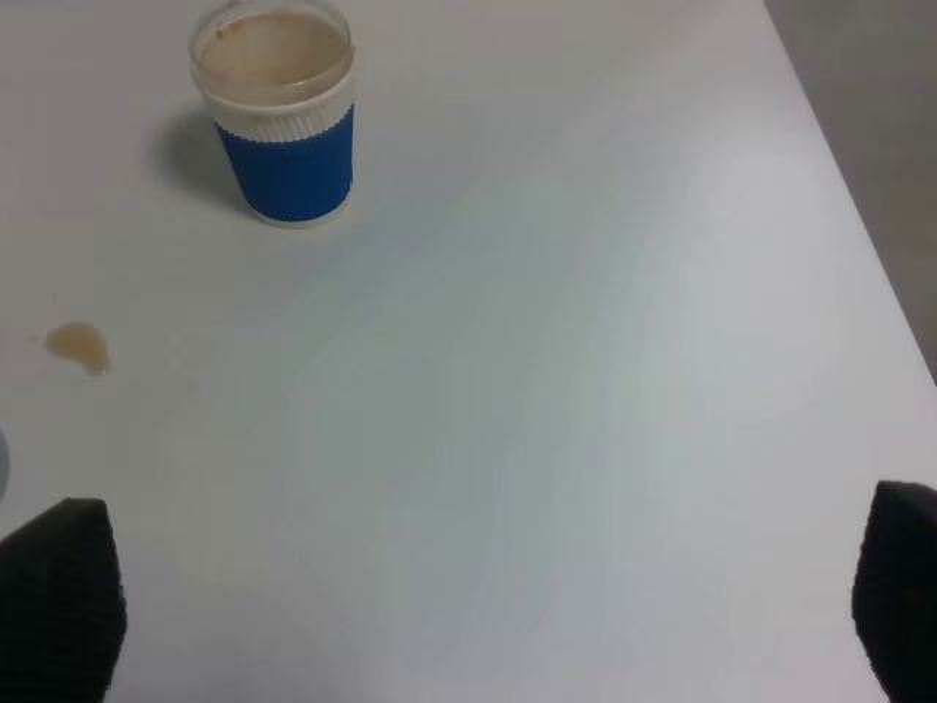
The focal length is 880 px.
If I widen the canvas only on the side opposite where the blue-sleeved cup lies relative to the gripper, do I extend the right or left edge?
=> right
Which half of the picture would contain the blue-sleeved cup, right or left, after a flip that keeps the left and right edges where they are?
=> left
